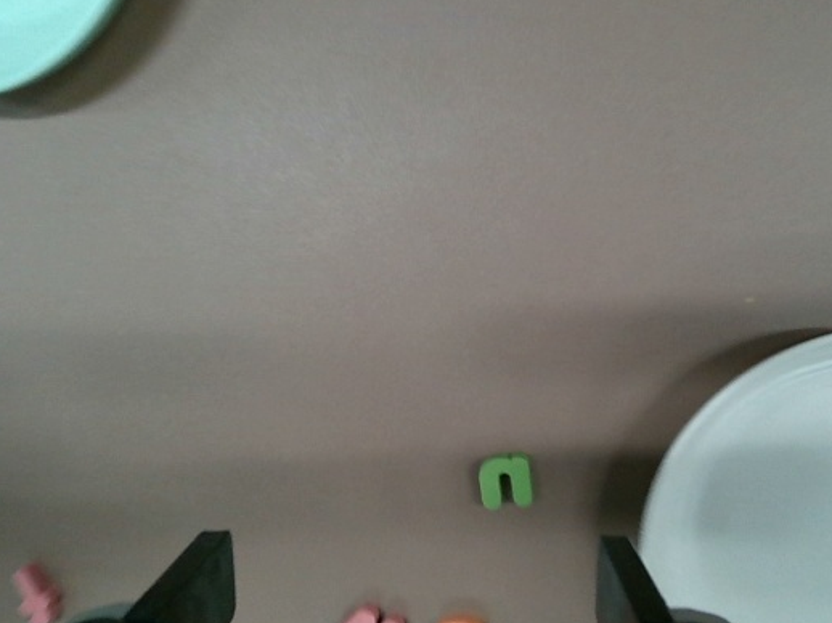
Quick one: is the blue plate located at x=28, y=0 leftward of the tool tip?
yes
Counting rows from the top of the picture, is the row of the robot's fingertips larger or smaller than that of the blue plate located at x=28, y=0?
larger
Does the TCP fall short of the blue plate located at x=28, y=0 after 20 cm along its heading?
no
